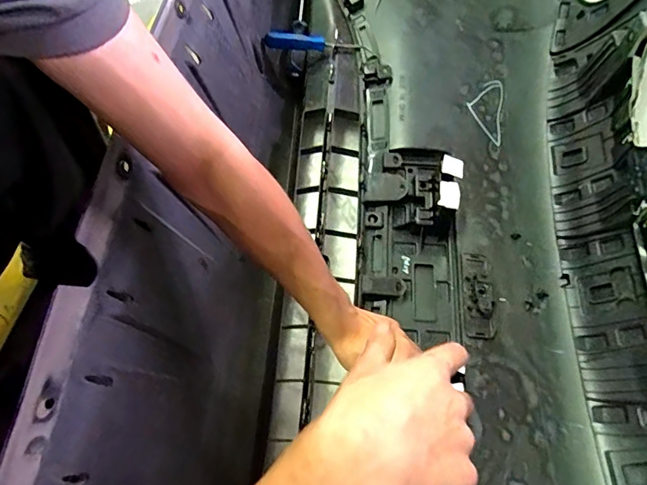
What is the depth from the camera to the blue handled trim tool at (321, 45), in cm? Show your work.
Edges: (263, 43), (369, 49)
Real size parallel to the image plane ≈ 18.5 cm
Size in the image = √((369 - 263)² + (49 - 43)²) = 106 px
Focal length ≈ 460 px
Depth = focal length × real size / size in the image = 460 × 18.5 / 106 = 80.3 cm
